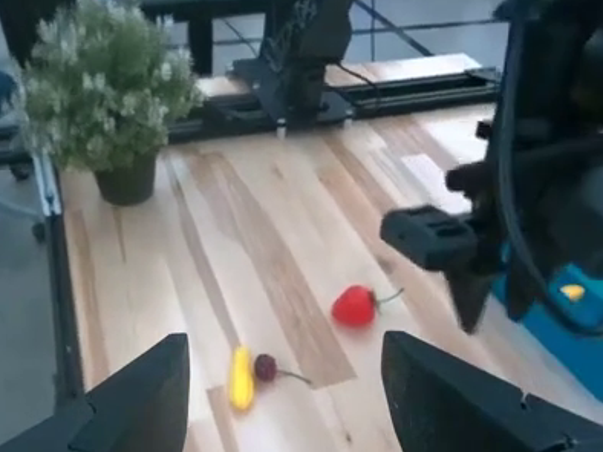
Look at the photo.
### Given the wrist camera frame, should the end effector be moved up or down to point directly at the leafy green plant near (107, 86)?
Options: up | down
up

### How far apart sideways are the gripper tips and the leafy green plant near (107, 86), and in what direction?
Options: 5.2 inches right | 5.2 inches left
5.2 inches left

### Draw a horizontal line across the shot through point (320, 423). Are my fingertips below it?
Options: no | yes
no

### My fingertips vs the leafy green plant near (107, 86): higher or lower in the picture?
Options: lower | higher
lower

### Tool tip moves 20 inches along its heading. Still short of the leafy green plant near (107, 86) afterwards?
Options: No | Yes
No

